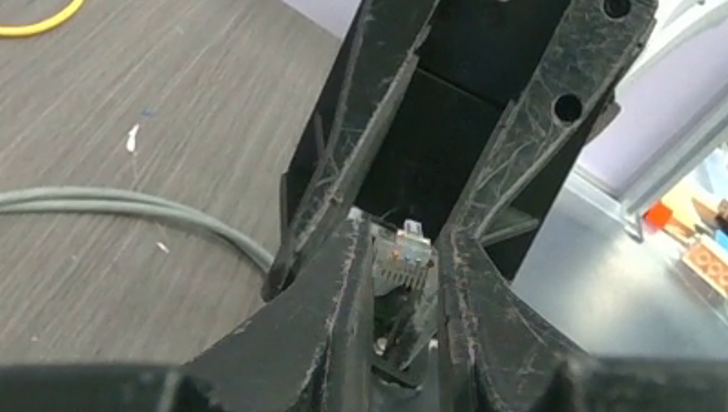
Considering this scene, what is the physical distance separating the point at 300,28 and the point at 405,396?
0.384 m

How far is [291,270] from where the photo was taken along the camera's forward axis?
7.66 inches

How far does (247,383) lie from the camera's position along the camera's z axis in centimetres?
7.6

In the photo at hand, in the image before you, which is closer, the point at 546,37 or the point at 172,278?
the point at 546,37

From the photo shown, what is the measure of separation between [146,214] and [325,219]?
320 mm

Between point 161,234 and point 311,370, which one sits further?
point 161,234

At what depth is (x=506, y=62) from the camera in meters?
0.229

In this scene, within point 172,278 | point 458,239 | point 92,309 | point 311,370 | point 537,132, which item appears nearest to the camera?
point 311,370

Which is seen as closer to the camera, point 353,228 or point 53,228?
point 353,228

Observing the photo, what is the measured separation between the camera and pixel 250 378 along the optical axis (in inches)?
3.07

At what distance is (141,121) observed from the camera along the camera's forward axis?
1.776ft

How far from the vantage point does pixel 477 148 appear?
23.9 cm

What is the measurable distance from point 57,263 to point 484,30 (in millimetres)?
297

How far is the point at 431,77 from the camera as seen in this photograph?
0.236 meters

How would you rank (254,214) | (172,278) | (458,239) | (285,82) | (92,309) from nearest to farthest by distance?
1. (458,239)
2. (92,309)
3. (172,278)
4. (254,214)
5. (285,82)

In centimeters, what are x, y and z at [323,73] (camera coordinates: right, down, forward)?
(-3.5, -11.9, 70.4)

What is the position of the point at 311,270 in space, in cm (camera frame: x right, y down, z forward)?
(-0.8, 0.9, 11.7)

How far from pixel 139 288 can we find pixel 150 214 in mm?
57

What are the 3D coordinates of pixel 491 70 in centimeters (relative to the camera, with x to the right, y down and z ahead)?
(3.8, -4.1, 23.1)

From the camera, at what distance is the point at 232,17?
69.0cm

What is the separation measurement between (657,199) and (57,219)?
62.6 cm

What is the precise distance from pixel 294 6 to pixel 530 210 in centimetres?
60.7

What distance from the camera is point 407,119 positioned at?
242 millimetres
